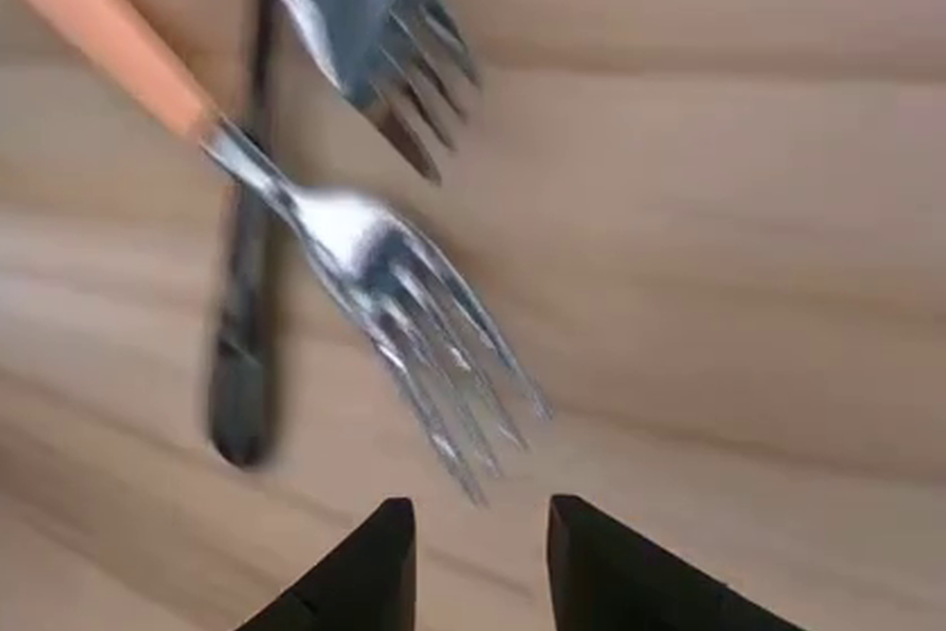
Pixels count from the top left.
Query: If this photo were mirrored horizontally, which would appear on the left, the cream-handled fork at <392, 281> or the black utensil at <247, 374>?
Result: The cream-handled fork
Query: To place a caption next to the black utensil at <247, 374> outside the gap between the black utensil at <247, 374> and the gripper, should it sit to the right or left of the black utensil at <247, 374>?
Result: Left
